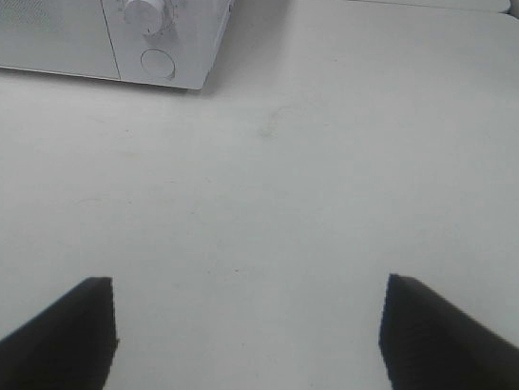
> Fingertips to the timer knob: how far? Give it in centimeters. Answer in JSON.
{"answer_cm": 38.2}
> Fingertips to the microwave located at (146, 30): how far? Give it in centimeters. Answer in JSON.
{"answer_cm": 39.2}
